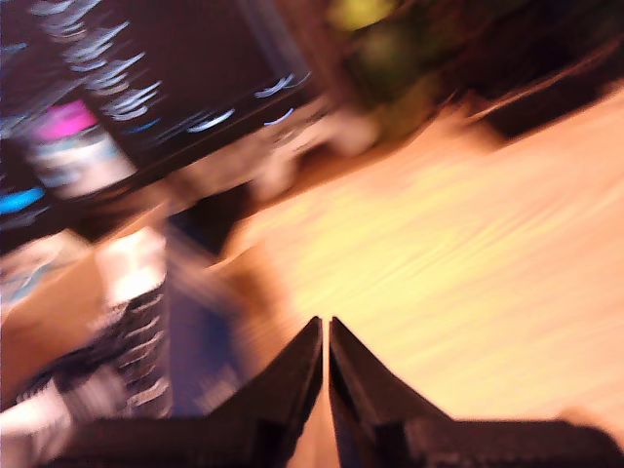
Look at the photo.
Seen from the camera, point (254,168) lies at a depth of 67.0 centimetres.
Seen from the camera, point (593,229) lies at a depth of 28.4 centimetres.
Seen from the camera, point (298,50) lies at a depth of 41.9 centimetres.
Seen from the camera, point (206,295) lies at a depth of 35.9 centimetres.
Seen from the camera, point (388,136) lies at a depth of 54.8 centimetres.
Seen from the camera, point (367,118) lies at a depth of 54.2 centimetres.
